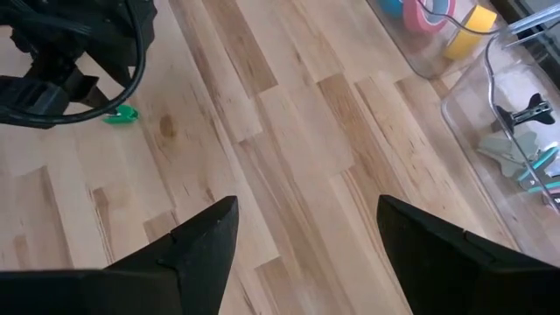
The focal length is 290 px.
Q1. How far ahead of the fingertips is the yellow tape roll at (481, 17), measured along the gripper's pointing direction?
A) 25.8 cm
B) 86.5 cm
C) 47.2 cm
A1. A

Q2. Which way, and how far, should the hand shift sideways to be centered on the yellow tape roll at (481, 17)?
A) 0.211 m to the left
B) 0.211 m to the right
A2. B

